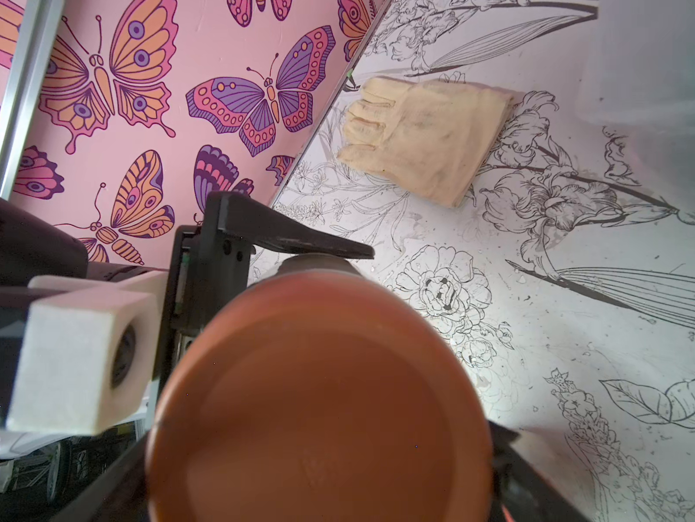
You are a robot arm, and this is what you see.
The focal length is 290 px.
- Please identify which of point (105, 207) and point (442, 113) is nearest the camera.
= point (442, 113)
- What's the camera's distance to point (619, 209)? (in centimeters) Leave out the unit.
= 28.3
- Which is the more faraway one, point (439, 109) or point (229, 72)?
= point (229, 72)
- What distance separates point (72, 47) from the camera? (in centimeters) Leave out the unit.
= 35.2
- Point (223, 242): less than 26 centimetres from camera?
= yes
